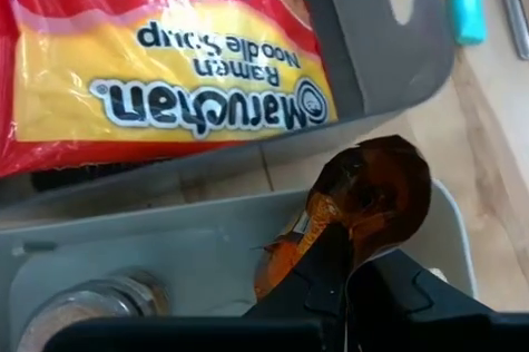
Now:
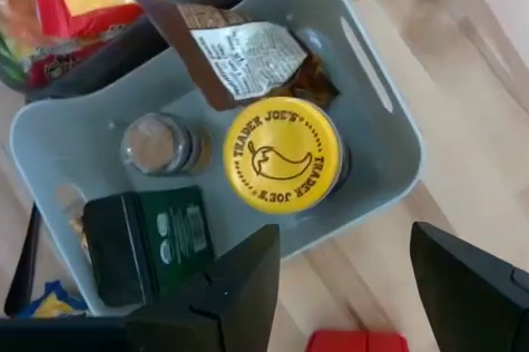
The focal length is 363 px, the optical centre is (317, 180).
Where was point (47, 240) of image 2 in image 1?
out of view
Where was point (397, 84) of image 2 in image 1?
hidden
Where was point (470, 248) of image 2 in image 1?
on the gripper
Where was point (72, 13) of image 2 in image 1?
[19, 137]
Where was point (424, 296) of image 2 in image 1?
on the gripper
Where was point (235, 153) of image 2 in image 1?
out of view
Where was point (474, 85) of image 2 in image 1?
hidden
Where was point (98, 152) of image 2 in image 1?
out of view
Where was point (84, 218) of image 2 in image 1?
out of view
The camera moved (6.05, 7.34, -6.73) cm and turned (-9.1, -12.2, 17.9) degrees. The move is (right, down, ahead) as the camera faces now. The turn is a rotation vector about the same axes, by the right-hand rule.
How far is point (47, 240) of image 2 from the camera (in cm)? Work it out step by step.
In image 1: out of view, so can't triangulate
Depth ≈ 28.0 cm
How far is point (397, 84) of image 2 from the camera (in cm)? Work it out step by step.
In image 1: hidden, so can't triangulate
Depth ≈ 25.1 cm
